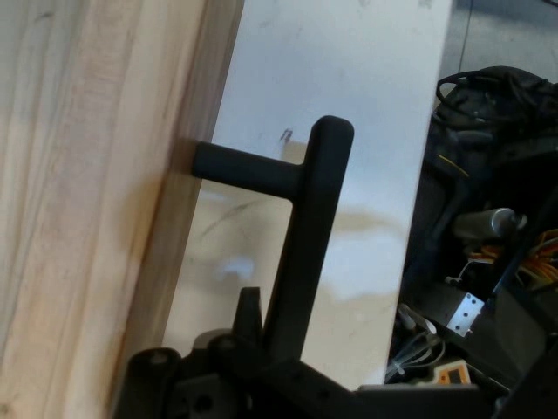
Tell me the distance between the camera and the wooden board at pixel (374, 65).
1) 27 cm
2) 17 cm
1
